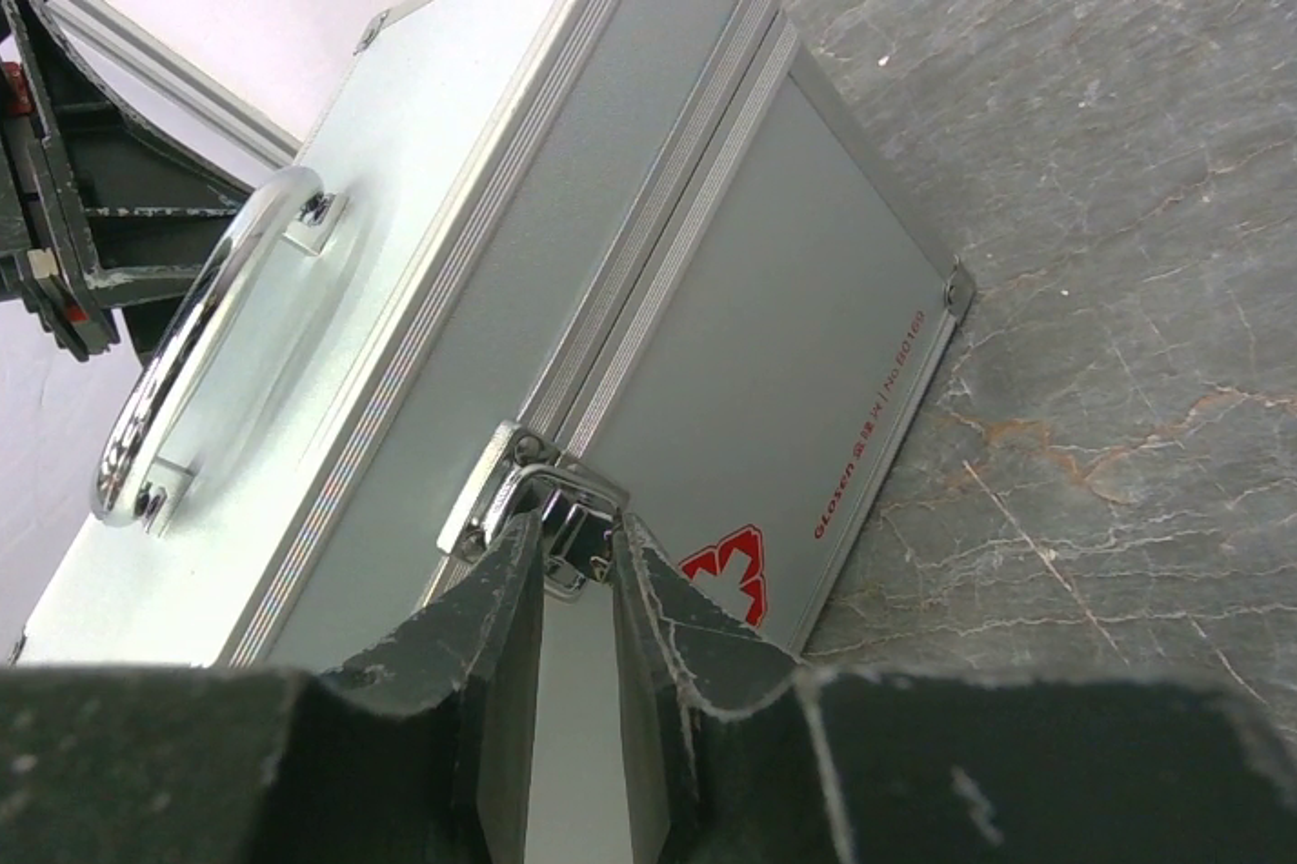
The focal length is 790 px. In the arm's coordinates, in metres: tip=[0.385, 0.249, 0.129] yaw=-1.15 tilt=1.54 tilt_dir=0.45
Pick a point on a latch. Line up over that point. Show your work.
Latch: at (532, 477)
Going straight down, the gripper lands at: (583, 532)
Gap right in the image ≈ -0.004 m
Gap up in the image ≈ 0.009 m
Image right, in the arm's axes = (cos(yaw), sin(yaw)) = (cos(-1.15), sin(-1.15)) = (0.408, -0.913)
Image up, in the arm's axes = (-sin(yaw), cos(yaw)) = (0.913, 0.408)
Move = gap right * image right + gap up * image up = -0.004 * (0.408, -0.913) + 0.009 * (0.913, 0.408) = (0.007, 0.007) m
Target = tip + move = (0.385, 0.249) + (0.007, 0.007) = (0.392, 0.256) m
Distance to move = sqrt(0.007^2 + 0.007^2) = 0.010 m
Lined up already (within 0.02 m)? 0.010 < 0.02, so yes
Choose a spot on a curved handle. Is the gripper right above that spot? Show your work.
Curved handle: at (290, 200)
Going straight down, the gripper lands at: (583, 532)
Gap right in the image ≈ -0.031 m
Gap up in the image ≈ 0.068 m
Image right, in the arm's axes = (cos(yaw), sin(yaw)) = (cos(-1.15), sin(-1.15)) = (0.408, -0.913)
Image up, in the arm's axes = (-sin(yaw), cos(yaw)) = (0.913, 0.408)
Move = gap right * image right + gap up * image up = -0.031 * (0.408, -0.913) + 0.068 * (0.913, 0.408) = (0.049, 0.056) m
Target = tip + move = (0.385, 0.249) + (0.049, 0.056) = (0.434, 0.305) m
Distance to move = sqrt(0.049^2 + 0.056^2) = 0.074 m
Lined up (within 0.02 m)? 0.074 >= 0.02, so no
